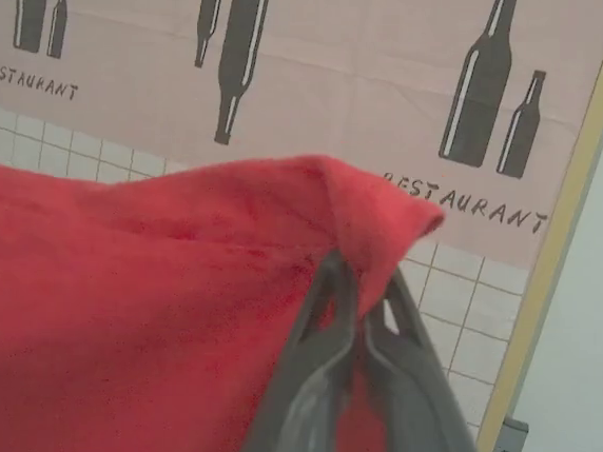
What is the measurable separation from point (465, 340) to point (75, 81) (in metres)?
0.582

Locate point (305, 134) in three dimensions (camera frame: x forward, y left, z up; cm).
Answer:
(58.5, -0.5, 10.3)

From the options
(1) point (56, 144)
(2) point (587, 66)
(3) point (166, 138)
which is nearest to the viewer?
(2) point (587, 66)

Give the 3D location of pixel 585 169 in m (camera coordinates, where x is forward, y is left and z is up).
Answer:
(0.478, -0.272, 0.054)

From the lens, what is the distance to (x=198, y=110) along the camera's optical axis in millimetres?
633

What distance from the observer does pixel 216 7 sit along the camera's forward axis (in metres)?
0.605

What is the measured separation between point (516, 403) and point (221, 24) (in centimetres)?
61.5

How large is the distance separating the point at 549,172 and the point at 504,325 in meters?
0.162

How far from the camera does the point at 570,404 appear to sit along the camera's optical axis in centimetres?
68.6

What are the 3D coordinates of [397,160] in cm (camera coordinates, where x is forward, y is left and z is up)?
(54.9, -10.3, 7.0)

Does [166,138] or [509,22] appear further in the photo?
[166,138]

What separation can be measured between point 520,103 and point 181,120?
388mm

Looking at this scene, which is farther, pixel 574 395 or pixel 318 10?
pixel 574 395

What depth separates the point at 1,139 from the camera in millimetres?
760

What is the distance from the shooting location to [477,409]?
0.548 meters

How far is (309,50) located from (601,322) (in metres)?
0.510

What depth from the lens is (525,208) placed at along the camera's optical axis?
50.5 cm

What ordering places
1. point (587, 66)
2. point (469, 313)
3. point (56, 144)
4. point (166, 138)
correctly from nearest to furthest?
point (587, 66) < point (469, 313) < point (166, 138) < point (56, 144)

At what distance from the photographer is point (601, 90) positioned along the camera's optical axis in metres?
0.463

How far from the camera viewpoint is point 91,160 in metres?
0.703

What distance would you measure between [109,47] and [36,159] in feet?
0.627

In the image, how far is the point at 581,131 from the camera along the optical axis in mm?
475

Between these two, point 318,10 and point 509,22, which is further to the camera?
point 318,10
